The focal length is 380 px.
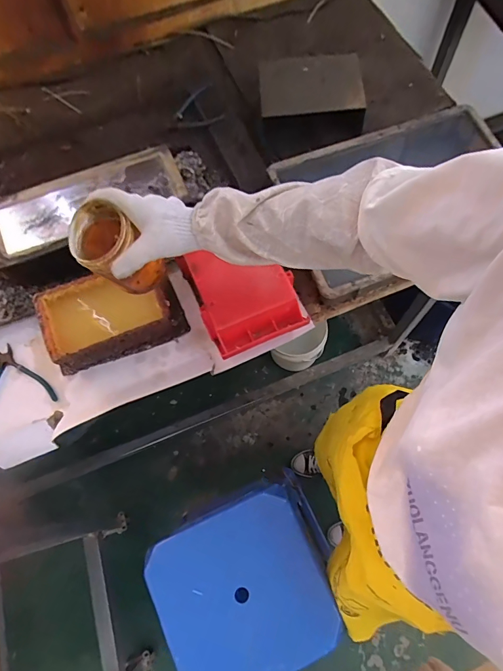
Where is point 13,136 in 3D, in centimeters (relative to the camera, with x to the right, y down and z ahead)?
(-52.7, -43.4, 96.0)

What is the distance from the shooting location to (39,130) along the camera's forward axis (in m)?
0.949

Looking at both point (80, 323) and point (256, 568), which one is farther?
point (80, 323)

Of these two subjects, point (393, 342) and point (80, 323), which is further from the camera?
point (393, 342)

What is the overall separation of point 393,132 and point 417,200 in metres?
0.568

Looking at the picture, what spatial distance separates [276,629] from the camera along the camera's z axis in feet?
2.001

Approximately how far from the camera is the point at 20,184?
87.5 centimetres

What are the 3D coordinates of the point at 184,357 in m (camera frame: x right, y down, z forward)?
(-0.117, 0.045, 0.693)

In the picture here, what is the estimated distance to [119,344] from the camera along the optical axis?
670 millimetres

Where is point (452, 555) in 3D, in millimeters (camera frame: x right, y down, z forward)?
(143, 156, 242)

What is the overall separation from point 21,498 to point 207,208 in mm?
1215

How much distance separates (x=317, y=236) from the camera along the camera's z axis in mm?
435

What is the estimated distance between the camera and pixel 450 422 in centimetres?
25.7

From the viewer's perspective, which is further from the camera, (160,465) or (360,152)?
(160,465)

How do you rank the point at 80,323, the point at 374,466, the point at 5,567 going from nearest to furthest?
the point at 374,466, the point at 80,323, the point at 5,567

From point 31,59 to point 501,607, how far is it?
52.42 inches

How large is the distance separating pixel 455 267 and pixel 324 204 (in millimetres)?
161

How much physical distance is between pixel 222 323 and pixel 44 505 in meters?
1.083

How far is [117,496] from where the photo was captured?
4.325 feet

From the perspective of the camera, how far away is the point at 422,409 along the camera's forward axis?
0.959 feet

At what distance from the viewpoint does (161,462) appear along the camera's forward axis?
4.510ft

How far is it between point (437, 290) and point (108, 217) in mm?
421

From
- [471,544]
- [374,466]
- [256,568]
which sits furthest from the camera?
[256,568]
